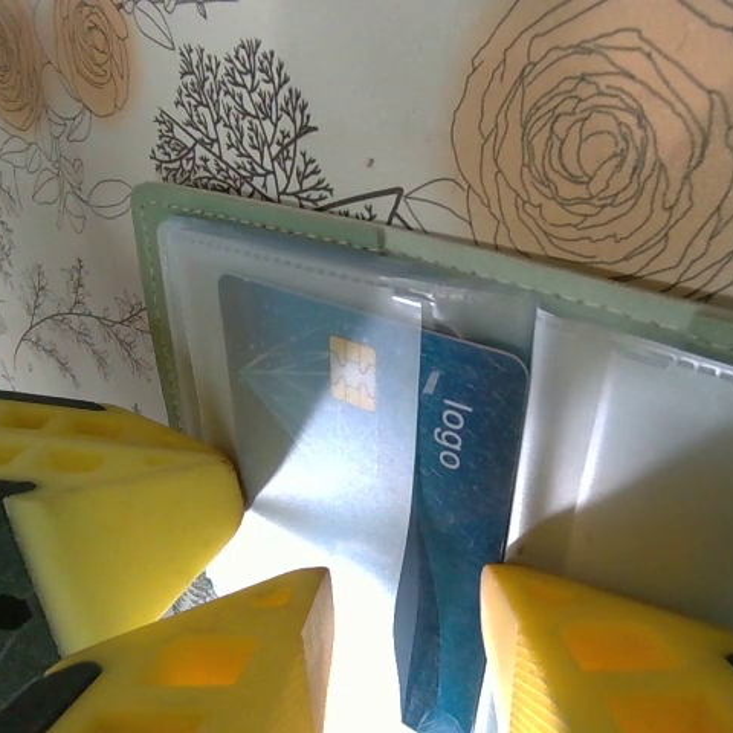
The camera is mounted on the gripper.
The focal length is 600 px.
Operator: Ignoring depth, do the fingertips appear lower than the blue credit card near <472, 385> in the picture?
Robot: yep
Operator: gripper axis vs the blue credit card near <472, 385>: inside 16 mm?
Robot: nope
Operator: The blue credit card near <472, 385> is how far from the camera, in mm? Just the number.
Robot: 80
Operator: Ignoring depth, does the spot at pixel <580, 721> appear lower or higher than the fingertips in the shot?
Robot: lower
